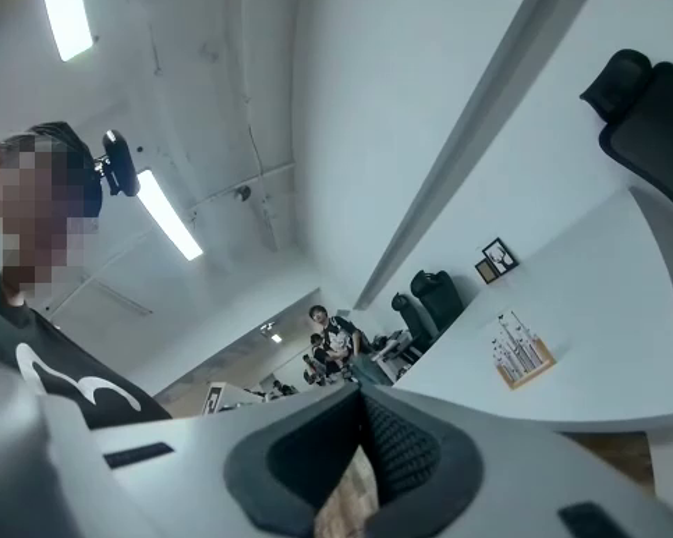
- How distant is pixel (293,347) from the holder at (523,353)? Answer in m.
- Just about 4.761 metres.
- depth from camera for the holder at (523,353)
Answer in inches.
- Depth: 10.5 inches.
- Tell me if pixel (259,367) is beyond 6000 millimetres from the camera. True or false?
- False.
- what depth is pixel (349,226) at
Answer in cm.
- Its depth is about 206.6 centimetres.
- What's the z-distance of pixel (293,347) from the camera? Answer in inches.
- 179.3 inches, roughly.
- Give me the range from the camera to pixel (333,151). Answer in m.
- Approximately 1.642 metres.
